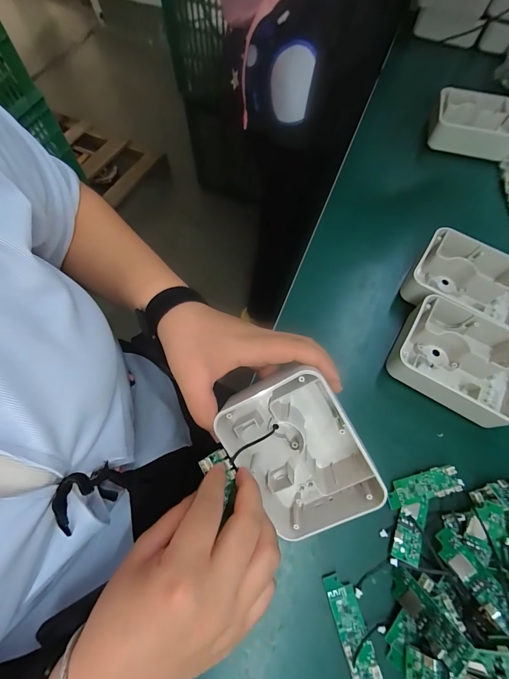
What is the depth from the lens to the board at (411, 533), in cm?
27.9
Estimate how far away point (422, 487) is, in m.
0.28
